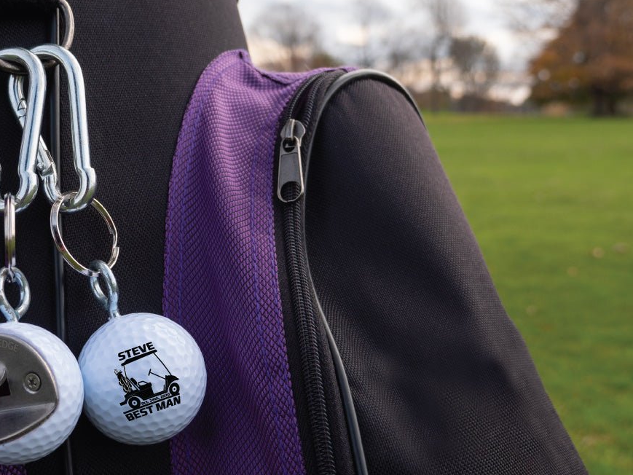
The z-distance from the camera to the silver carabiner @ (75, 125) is 36.3 cm.
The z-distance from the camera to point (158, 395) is 35.7 cm.
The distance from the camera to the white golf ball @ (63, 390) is 34.3 cm.
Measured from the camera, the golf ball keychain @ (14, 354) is 34.0 cm away.
